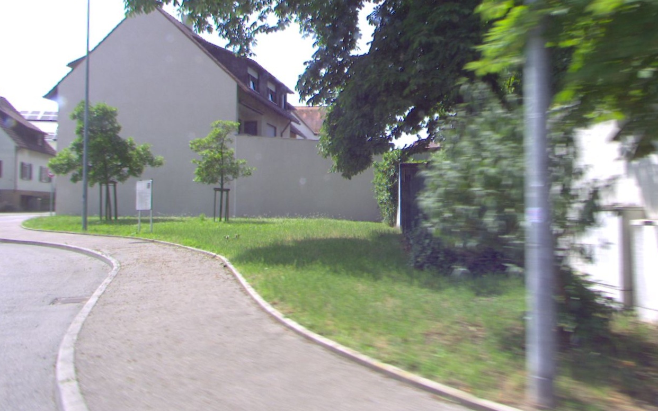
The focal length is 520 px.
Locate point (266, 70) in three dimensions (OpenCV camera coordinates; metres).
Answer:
(-3.70, -7.82, 31.40)

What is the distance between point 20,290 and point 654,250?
867 centimetres

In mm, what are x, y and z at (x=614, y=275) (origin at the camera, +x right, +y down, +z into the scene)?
(3104, 735, 5408)

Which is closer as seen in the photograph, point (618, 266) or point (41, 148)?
point (618, 266)

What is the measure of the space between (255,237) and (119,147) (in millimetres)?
12321

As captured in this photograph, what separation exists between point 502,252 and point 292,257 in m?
6.15

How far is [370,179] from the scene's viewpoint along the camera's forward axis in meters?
27.5

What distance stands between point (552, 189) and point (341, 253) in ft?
24.3

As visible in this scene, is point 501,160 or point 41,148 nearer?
point 501,160

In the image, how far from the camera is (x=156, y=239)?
15745 mm

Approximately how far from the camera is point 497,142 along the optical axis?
3.95m

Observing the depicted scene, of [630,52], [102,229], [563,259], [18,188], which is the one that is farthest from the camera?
[18,188]

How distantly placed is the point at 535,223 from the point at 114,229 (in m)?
17.5

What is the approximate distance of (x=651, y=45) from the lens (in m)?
2.63

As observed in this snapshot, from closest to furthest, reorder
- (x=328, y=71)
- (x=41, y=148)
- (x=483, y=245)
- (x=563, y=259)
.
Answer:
(x=563, y=259), (x=483, y=245), (x=328, y=71), (x=41, y=148)

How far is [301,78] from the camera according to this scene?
46.8 ft

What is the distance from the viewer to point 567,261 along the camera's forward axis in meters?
4.19

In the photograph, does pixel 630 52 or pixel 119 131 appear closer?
pixel 630 52

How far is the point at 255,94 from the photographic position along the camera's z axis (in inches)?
1125

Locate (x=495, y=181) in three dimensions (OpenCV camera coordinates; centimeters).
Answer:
(135, -19, 410)

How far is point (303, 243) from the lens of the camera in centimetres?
1221

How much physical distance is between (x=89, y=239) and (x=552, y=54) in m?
15.9

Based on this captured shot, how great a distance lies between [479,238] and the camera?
4.36 metres
